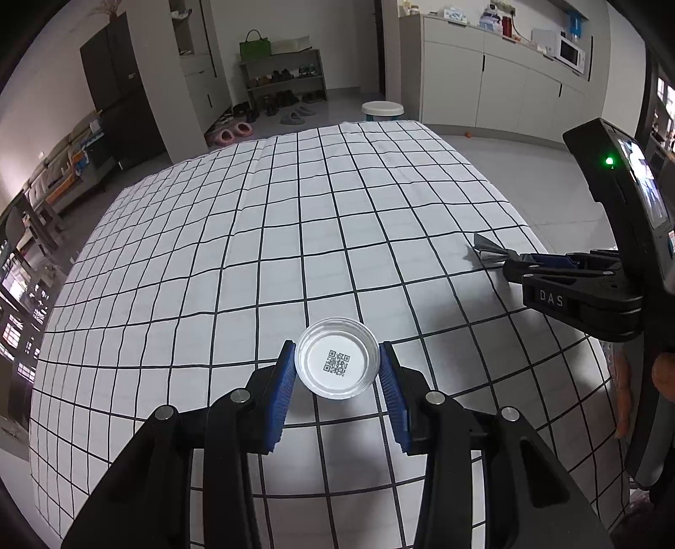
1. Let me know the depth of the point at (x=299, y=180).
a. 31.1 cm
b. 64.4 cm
a.
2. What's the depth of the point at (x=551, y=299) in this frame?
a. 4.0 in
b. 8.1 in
a.
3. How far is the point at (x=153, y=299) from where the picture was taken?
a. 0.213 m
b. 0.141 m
a.
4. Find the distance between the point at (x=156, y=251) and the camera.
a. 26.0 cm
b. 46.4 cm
a.
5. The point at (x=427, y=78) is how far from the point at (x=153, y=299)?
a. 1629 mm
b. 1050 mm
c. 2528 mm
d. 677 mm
a.
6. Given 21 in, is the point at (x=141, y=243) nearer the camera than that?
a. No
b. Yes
b.
